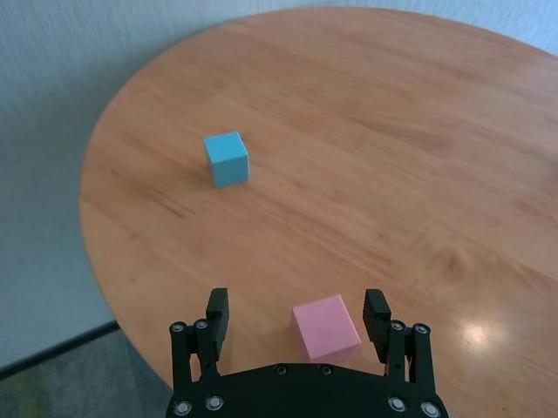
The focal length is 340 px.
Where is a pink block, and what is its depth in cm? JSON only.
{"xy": [323, 322], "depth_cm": 18.8}
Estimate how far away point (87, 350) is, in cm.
93.0
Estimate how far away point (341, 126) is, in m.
0.347
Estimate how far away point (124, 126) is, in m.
0.337
